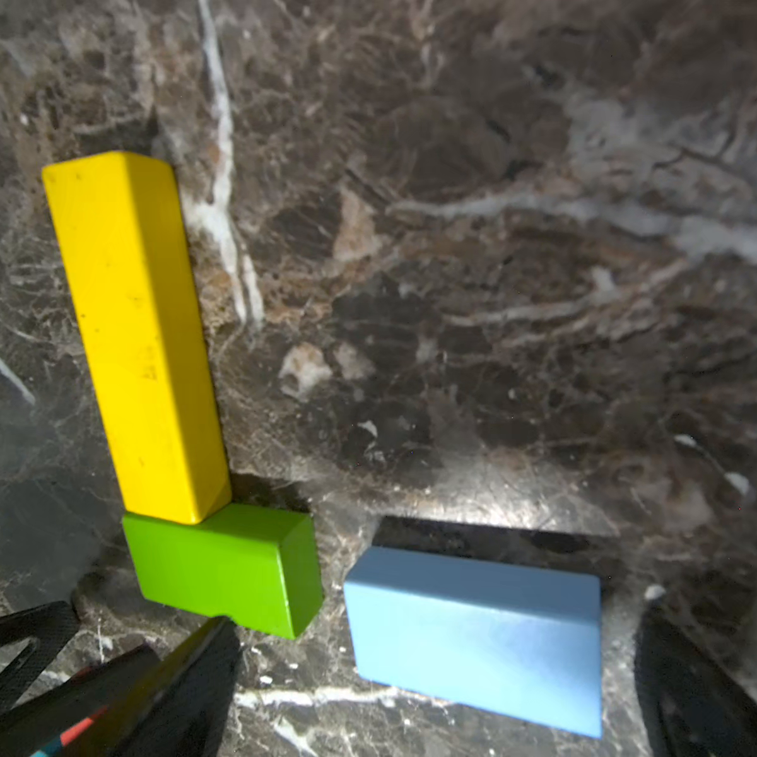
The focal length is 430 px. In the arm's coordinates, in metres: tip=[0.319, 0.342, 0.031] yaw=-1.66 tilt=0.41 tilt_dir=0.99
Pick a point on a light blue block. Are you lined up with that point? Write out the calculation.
Light blue block: at (470, 632)
Where the gripper would land: (439, 622)
Error right in the picture ≈ 0.007 m
Error up in the picture ≈ -0.001 m
Picture right, in the arm's axes = (cos(yaw), sin(yaw)) = (cos(-1.66), sin(-1.66)) = (-0.089, -0.996)
Picture up, in the arm's axes = (-sin(yaw), cos(yaw)) = (0.996, -0.089)
Move = error right * picture right + error up * picture up = 0.007 * (-0.089, -0.996) + (-0.001) * (0.996, -0.089) = (-0.002, -0.007) m
Target = tip + move = (0.319, 0.342) + (-0.002, -0.007) = (0.317, 0.335) m
Length of the move = sqrt((-0.002)^2 + (-0.007)^2) = 0.007 m
Lined up (within 0.02 m)? 0.007 < 0.02, so yes
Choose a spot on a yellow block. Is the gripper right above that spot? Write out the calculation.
Yellow block: at (113, 198)
Where the gripper would land: (439, 622)
Error right in the picture ≈ -0.080 m
Error up in the picture ≈ 0.086 m
Picture right, in the arm's axes = (cos(yaw), sin(yaw)) = (cos(-1.66), sin(-1.66)) = (-0.089, -0.996)
Picture up, in the arm's axes = (-sin(yaw), cos(yaw)) = (0.996, -0.089)
Move = error right * picture right + error up * picture up = -0.080 * (-0.089, -0.996) + 0.086 * (0.996, -0.089) = (0.093, 0.072) m
Target = tip + move = (0.319, 0.342) + (0.093, 0.072) = (0.412, 0.414) m
Length of the move = sqrt(0.093^2 + 0.072^2) = 0.118 m
Lined up (within 0.02 m)? 0.118 >= 0.02, so no
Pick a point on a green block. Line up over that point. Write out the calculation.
Green block: at (235, 566)
Where the gripper would land: (439, 622)
Error right in the picture ≈ -0.059 m
Error up in the picture ≈ -0.001 m
Picture right, in the arm's axes = (cos(yaw), sin(yaw)) = (cos(-1.66), sin(-1.66)) = (-0.089, -0.996)
Picture up, in the arm's axes = (-sin(yaw), cos(yaw)) = (0.996, -0.089)
Move = error right * picture right + error up * picture up = -0.059 * (-0.089, -0.996) + (-0.001) * (0.996, -0.089) = (0.004, 0.059) m
Target = tip + move = (0.319, 0.342) + (0.004, 0.059) = (0.323, 0.401) m
Length of the move = sqrt(0.004^2 + 0.059^2) = 0.059 m
Lined up before the move (within 0.02 m)? 0.059 >= 0.02, so no
